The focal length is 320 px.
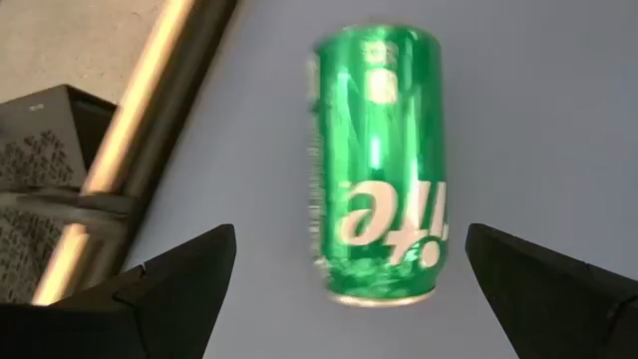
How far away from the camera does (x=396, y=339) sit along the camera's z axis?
0.658ft

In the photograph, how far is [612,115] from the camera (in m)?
0.20

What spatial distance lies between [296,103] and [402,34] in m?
0.10

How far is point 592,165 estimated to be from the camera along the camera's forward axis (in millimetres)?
204

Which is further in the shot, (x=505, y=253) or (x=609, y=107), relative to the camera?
(x=609, y=107)

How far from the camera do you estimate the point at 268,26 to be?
0.22 metres

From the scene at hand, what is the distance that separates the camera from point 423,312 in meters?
0.20

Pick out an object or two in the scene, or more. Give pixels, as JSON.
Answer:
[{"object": "can", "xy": [377, 164]}]

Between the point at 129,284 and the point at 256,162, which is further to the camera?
the point at 256,162

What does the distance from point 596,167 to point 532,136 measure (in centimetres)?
4.4

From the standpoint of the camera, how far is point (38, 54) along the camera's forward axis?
1.18 m

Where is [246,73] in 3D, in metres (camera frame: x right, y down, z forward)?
(-0.052, -0.075, 0.222)

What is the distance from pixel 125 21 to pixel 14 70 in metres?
0.46

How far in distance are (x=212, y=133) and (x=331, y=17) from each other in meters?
0.11

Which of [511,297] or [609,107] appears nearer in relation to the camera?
[511,297]

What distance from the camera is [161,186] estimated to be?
0.22m

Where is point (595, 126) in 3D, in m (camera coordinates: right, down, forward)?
(0.176, -0.036, 0.205)

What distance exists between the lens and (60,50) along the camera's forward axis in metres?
1.17
